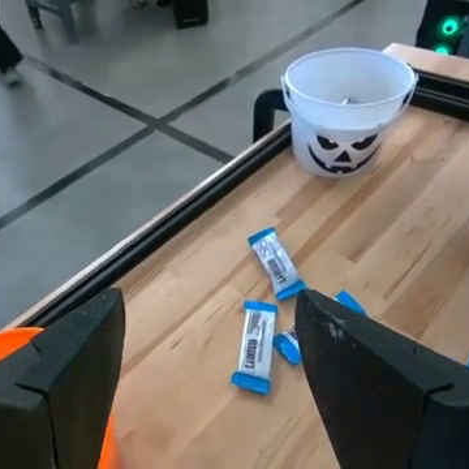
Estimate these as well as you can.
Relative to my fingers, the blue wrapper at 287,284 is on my right.
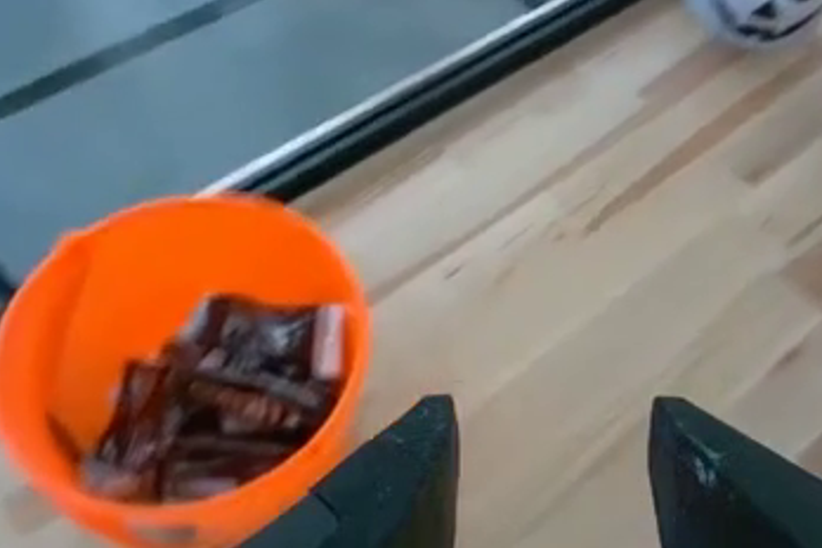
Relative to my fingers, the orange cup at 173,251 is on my left.
